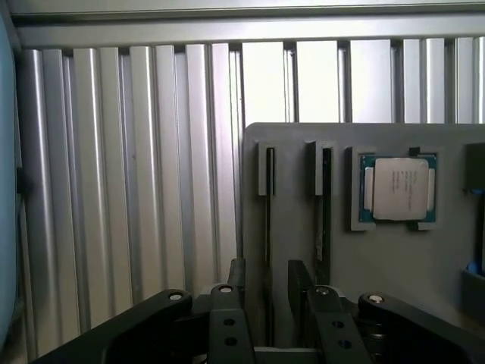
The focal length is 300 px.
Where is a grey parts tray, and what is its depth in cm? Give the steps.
Pixel: (414, 265)
Edge pixels: (243, 234), (475, 236)
Size in the image = sqrt((475 - 243)^2 + (236 - 234)^2) = 232 px
Physical size: about 17.1 cm
Depth = focal length * physical size / size in the image = 300 * 17.1 / 232 = 22.1 cm
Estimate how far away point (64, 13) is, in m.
0.212
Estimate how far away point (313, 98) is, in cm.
22.0
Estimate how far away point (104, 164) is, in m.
0.220
